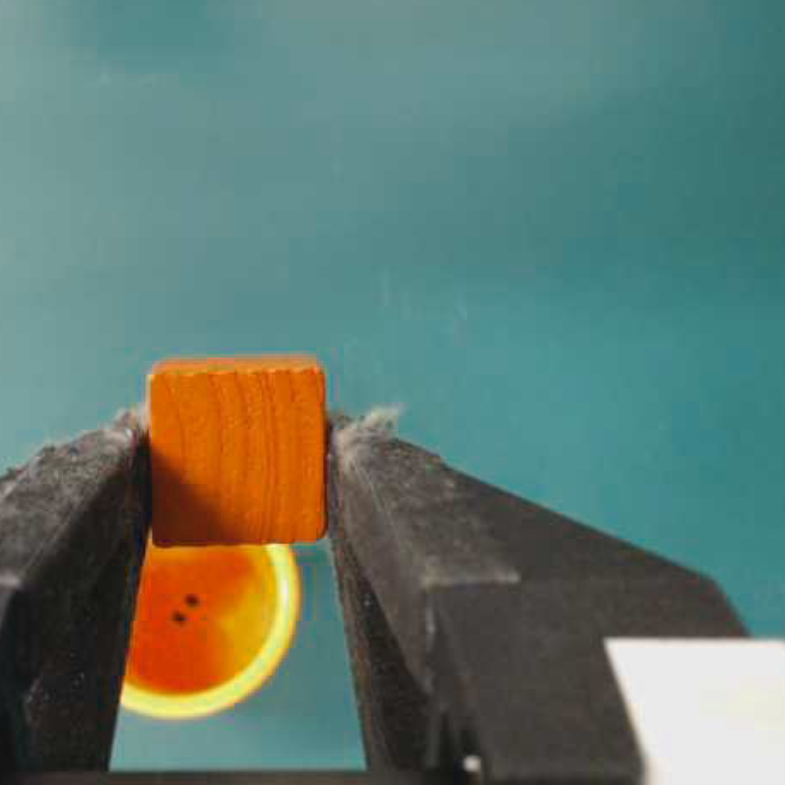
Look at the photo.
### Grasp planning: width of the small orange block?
0.022 m.

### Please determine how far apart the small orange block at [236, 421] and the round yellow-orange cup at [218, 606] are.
0.178 m.

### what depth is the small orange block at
0.141 m.

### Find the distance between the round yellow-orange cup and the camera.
0.310 m.

